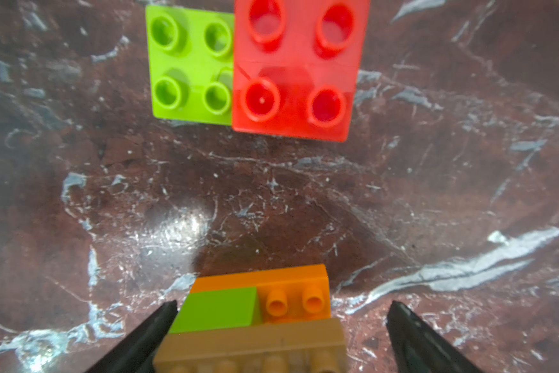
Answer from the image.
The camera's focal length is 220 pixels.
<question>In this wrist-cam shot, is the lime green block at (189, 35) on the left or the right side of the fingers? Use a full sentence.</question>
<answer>In the photo, the lime green block at (189, 35) is found to the left of the gripper.</answer>
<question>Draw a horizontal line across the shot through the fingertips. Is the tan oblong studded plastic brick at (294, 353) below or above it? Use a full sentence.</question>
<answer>The tan oblong studded plastic brick at (294, 353) appears below the fingertips in the shot.</answer>
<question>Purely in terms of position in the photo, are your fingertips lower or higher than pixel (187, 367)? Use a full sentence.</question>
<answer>In the photo, the fingertips appear higher than pixel (187, 367).</answer>
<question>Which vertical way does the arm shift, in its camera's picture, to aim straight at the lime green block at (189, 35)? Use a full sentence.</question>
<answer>In the wrist camera image, pointing straight at the lime green block at (189, 35) requires the gripper to move up.</answer>
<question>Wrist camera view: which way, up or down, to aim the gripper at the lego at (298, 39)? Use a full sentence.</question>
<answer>In the wrist camera frame, the gripper points at the lego at (298, 39) by going up.</answer>
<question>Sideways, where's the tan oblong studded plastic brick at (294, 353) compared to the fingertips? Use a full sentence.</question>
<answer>For the fingers to line up with the tan oblong studded plastic brick at (294, 353), the hand should shift 4 mm to the right.</answer>
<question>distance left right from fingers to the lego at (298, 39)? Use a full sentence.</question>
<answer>For the fingers to line up with the lego at (298, 39), the hand should shift 3 mm to the right.</answer>
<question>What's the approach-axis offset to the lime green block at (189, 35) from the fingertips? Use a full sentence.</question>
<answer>For the fingertips to be even with the lime green block at (189, 35), the arm must advance 19 mm.</answer>
